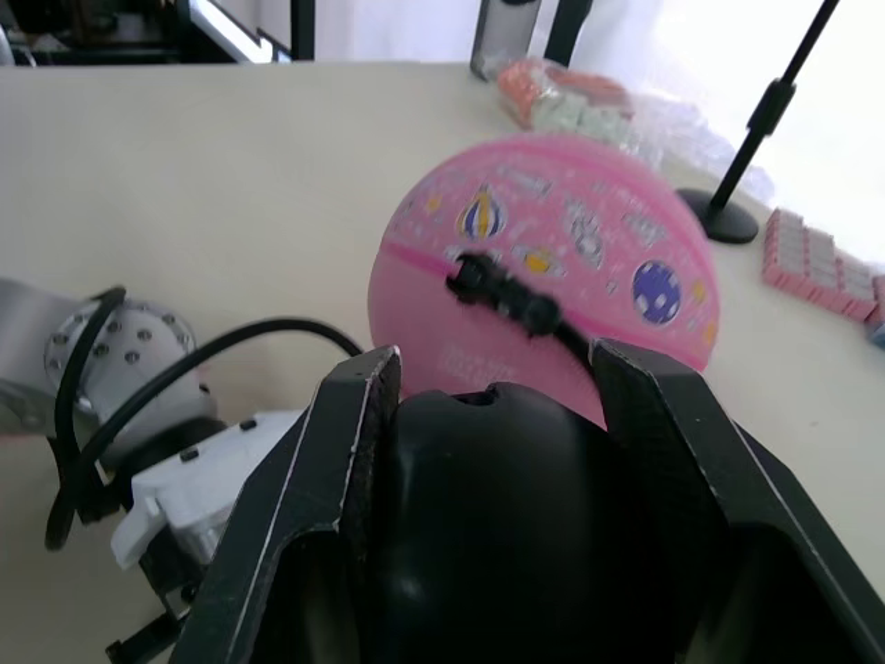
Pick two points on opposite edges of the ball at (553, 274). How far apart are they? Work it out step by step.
Actual size ≈ 15.4 cm
Opposite edges: (381, 246), (718, 301)
Apparent size = √((718 - 381)² + (301 - 246)²) = 341 px
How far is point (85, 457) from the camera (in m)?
0.189
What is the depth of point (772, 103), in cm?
50.9
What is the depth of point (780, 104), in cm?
50.8
